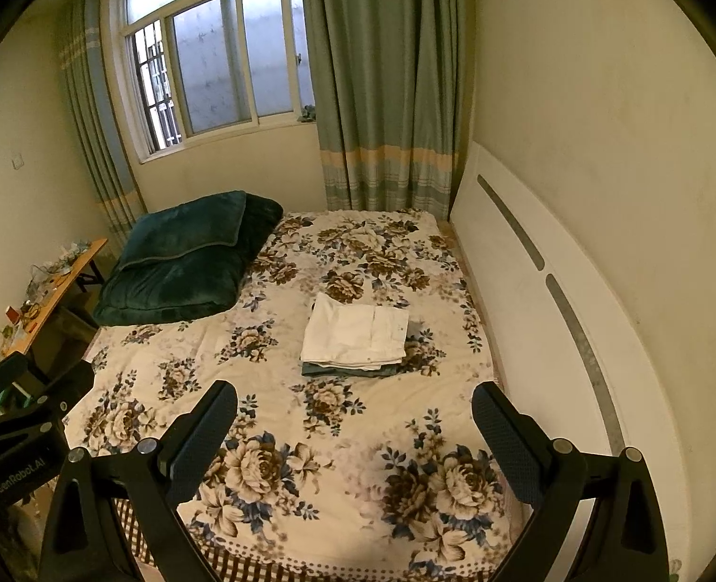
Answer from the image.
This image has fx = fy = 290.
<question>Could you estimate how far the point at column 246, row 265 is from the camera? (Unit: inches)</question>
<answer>It's about 49.6 inches away.</answer>
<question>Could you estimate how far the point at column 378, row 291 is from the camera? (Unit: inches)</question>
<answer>It's about 45.2 inches away.</answer>
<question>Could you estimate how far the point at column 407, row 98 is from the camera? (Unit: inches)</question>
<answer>It's about 49.5 inches away.</answer>
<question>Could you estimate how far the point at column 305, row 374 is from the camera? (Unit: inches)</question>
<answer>It's about 35.1 inches away.</answer>
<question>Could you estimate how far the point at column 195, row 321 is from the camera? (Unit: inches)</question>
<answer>It's about 42.4 inches away.</answer>
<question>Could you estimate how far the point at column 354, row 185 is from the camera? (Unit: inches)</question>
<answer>It's about 64.9 inches away.</answer>
